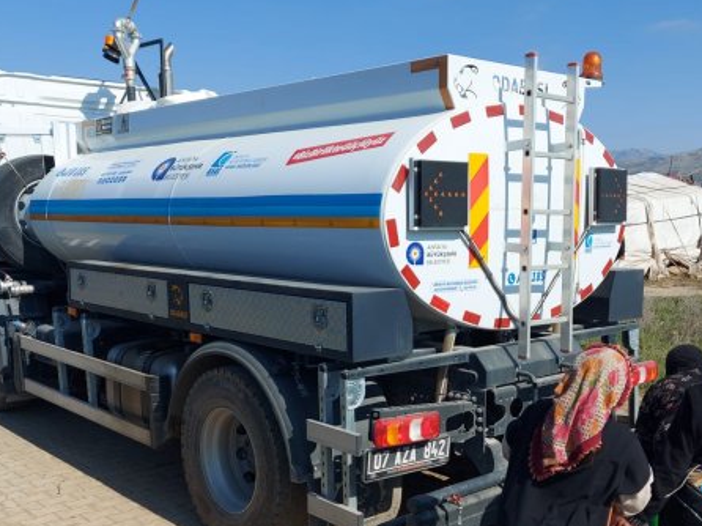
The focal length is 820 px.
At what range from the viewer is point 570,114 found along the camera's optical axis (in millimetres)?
4612

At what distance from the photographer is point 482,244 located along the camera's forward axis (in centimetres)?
448

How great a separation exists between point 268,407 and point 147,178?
2.29 meters

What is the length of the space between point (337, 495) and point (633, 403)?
2325mm

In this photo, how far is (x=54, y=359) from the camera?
713 cm

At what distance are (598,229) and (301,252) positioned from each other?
198cm

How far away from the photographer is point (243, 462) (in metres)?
5.27

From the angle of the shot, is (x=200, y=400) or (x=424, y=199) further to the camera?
(x=200, y=400)

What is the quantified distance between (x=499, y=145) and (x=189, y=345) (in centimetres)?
283

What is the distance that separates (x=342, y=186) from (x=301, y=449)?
144cm

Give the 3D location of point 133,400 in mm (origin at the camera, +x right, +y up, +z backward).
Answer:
(-1612, -1028, -6197)

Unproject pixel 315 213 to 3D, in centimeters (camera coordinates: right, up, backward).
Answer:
(-19, 27, -457)

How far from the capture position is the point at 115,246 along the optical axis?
21.5 feet

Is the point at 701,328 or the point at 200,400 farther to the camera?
the point at 701,328

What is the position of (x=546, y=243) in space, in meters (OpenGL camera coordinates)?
(1.14, 0.12, -4.72)

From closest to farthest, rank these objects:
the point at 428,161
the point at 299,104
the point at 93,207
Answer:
the point at 428,161, the point at 299,104, the point at 93,207

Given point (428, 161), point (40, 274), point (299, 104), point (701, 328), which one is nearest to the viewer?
point (428, 161)

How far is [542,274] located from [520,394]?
0.73 metres

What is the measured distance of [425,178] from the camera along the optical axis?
4.21m

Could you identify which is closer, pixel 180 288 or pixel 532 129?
pixel 532 129

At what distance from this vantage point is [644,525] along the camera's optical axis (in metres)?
3.38

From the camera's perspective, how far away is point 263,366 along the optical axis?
15.4ft

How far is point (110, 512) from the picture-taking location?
5.84 metres
